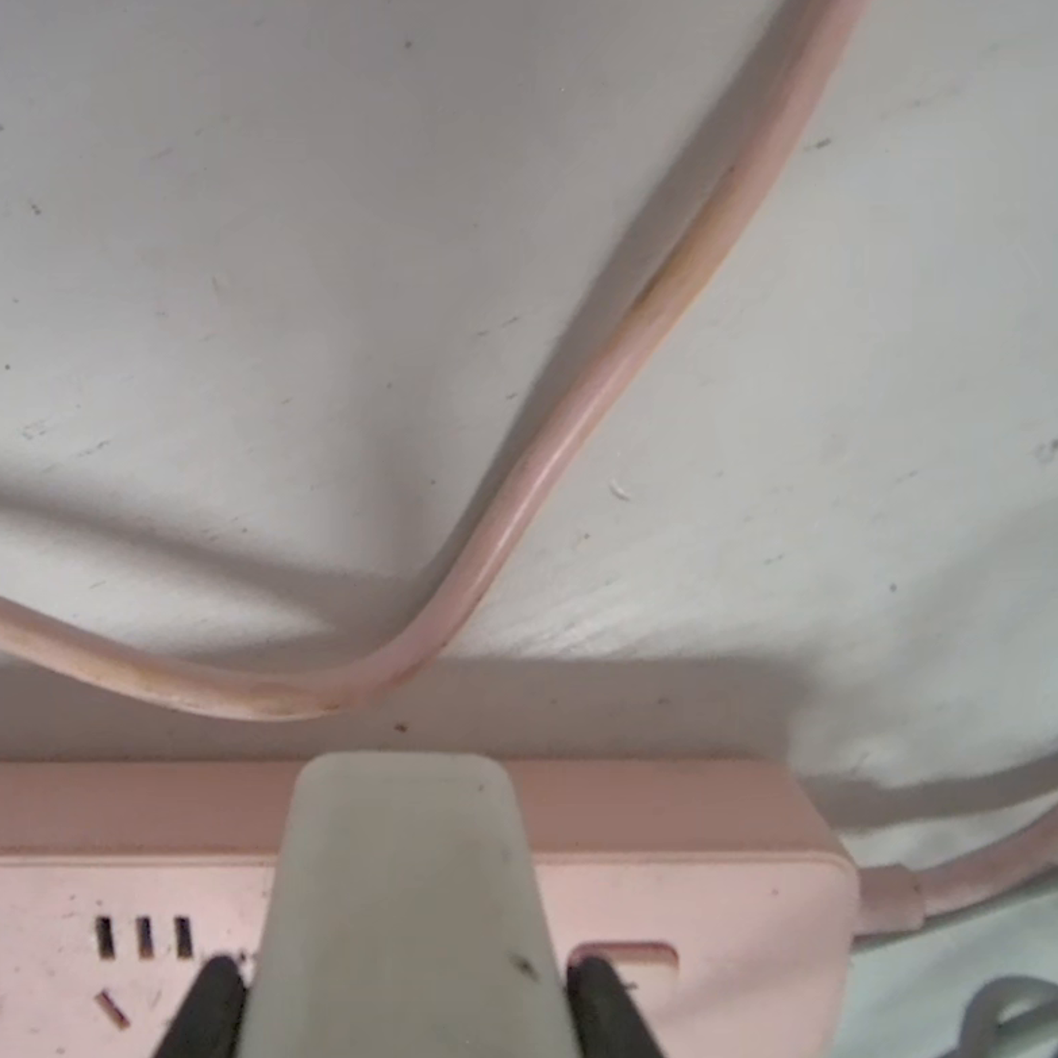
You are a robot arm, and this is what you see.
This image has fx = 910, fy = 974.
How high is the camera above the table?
5.6 inches
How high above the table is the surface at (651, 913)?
1.0 inches
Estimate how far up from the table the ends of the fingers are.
2.8 inches
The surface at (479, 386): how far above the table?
0.0 inches
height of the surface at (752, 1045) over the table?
1.0 inches
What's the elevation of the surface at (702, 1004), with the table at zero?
1.0 inches
